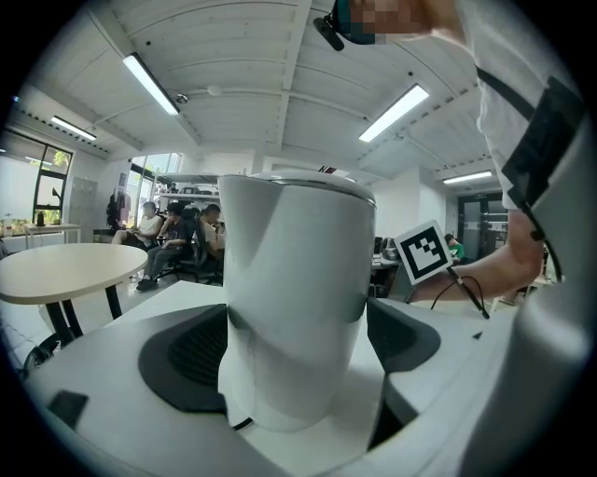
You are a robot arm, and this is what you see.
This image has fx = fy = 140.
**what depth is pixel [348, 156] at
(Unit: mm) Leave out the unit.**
2306

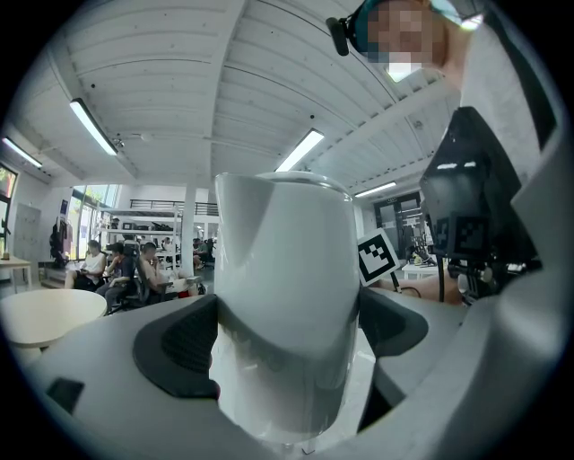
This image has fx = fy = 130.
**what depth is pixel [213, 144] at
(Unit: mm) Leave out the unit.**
1477

